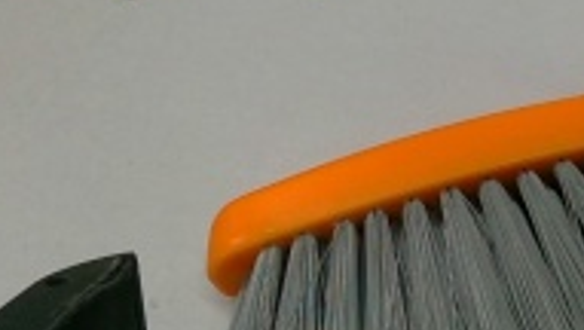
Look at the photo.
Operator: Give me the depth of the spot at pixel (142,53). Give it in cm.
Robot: 21.0 cm.
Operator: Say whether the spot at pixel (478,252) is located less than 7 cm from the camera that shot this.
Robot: No.
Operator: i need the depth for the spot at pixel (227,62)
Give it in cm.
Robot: 19.8 cm.
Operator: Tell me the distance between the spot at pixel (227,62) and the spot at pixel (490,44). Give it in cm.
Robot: 7.4 cm.
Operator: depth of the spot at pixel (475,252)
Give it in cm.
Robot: 12.4 cm.
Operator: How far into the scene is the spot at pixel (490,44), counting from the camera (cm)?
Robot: 17.8 cm.
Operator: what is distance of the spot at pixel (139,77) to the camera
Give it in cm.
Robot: 20.4 cm.
